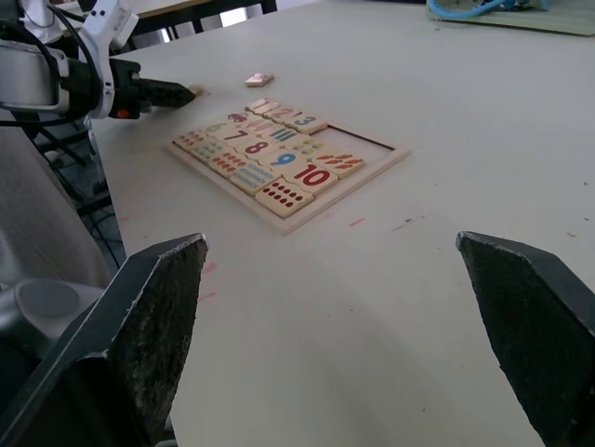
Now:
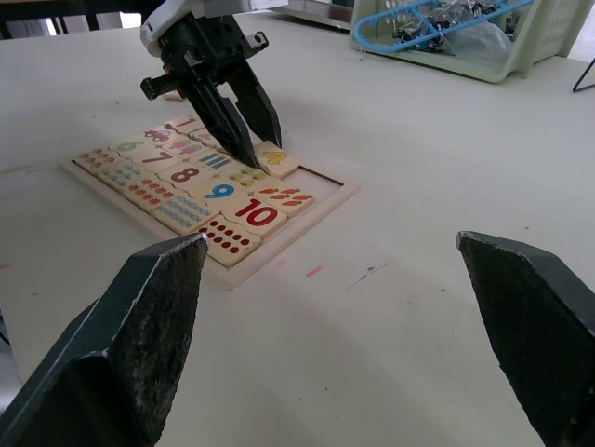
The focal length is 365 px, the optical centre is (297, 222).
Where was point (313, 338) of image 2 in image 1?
[346, 271]
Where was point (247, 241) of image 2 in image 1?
[301, 198]
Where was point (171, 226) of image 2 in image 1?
[242, 188]
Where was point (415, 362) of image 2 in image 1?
[432, 293]
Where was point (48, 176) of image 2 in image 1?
[155, 154]
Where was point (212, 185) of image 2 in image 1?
[277, 155]
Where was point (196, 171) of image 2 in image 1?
[266, 144]
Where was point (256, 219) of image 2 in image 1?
[310, 180]
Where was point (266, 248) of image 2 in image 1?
[317, 203]
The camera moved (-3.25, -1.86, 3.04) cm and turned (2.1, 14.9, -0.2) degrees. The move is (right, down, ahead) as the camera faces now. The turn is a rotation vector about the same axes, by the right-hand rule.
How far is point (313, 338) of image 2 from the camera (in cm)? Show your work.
In image 1: (346, 271)
Lens distortion: small
Corrected for the turn = (346, 271) rotated by (-2.1, -14.9, 0.2) degrees = (250, 285)
Disparity in x = 250 - 313 = -63 px
Pixels from centre = 250 - 297 = -47 px
Depth = (focal length × move right - pixels from centre × move ahead) / disparity = (365 × (-3.25) - (-47) × 3.04) / (-63) = (-1186.25 - (-142.88)) / (-63) = -1043.37 / (-63) = 16.6 cm
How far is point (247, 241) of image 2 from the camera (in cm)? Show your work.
In image 1: (301, 198)
Lens distortion: small
Corrected for the turn = (301, 198) rotated by (-2.1, -14.9, 0.2) degrees = (204, 211)
Disparity in x = 204 - 247 = -43 px
Pixels from centre = 204 - 297 = -93 px
Depth = (focal length × move right - pixels from centre × move ahead) / disparity = (365 × (-3.25) - (-93) × 3.04) / (-43) = (-1186.25 - (-282.72)) / (-43) = -903.53 / (-43) = 21.0 cm
